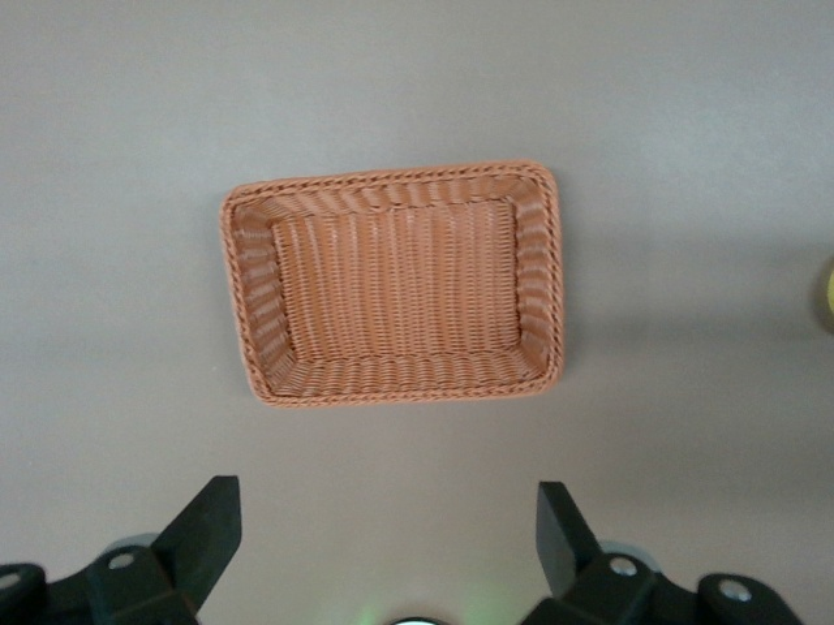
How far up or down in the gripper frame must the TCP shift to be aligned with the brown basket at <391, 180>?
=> 16.9 cm up
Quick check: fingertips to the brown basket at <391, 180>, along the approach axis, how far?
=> 35.7 cm
